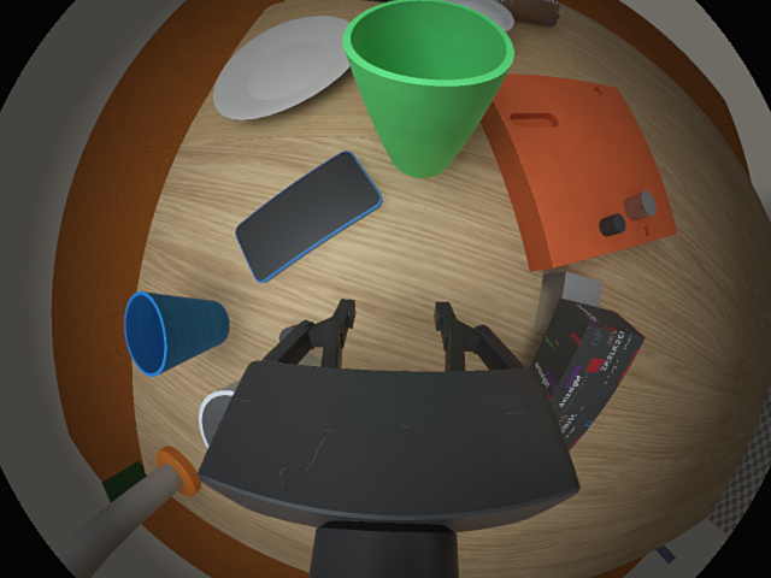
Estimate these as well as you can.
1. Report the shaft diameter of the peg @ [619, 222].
17 mm
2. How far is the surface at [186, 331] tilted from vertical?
6 deg
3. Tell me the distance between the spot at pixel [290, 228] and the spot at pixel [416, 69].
180 mm
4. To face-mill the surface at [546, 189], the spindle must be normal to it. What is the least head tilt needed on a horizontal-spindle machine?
90 deg
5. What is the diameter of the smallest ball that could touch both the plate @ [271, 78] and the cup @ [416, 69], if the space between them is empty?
85 mm
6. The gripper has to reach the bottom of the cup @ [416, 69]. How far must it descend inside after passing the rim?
137 mm
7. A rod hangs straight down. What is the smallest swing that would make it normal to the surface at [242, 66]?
27 deg
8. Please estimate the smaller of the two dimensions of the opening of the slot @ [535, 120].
17 mm
